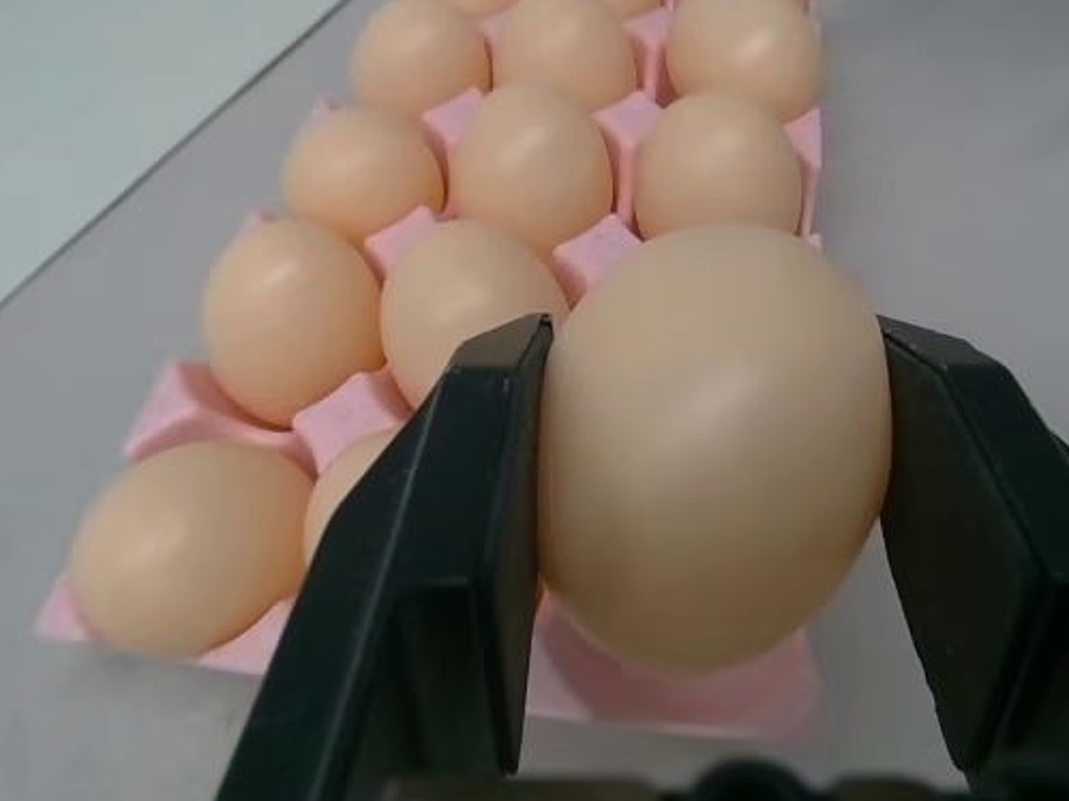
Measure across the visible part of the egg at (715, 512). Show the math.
True size: about 4.7 cm
Edges: (715, 228), (715, 669)
Size in the image = 669 - 228 = 441 px
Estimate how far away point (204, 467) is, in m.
0.145
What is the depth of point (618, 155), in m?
0.200
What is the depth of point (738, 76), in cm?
19.9
